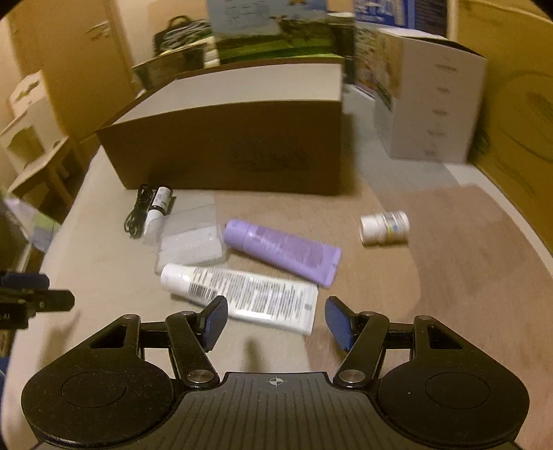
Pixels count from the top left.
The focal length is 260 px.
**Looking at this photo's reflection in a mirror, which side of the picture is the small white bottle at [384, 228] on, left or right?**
left

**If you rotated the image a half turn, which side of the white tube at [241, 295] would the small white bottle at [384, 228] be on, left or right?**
left

